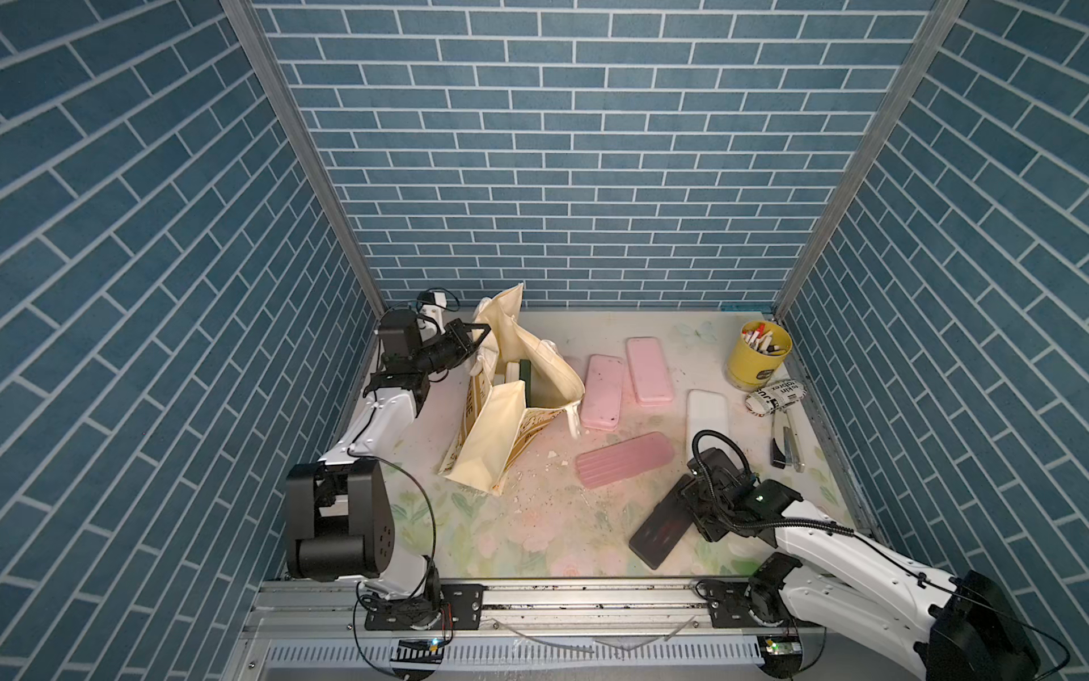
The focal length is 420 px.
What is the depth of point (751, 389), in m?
1.040
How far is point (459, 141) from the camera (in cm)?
89.4
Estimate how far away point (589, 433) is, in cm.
98.3
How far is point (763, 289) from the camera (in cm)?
122.3
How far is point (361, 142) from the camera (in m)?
0.892
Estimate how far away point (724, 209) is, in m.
1.016
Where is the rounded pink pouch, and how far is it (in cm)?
(625, 458), 95.0 cm
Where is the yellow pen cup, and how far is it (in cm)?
(760, 347), 101.5 cm
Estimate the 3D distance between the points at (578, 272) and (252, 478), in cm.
85.1
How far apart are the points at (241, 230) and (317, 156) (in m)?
0.277
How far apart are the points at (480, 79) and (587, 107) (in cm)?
21.4
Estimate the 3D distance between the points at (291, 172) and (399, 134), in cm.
23.5
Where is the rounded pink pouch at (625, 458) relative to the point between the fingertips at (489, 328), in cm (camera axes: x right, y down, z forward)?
29.2, 29.1, 10.1
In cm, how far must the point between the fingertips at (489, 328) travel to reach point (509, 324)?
4.3
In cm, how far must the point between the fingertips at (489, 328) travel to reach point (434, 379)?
15.3
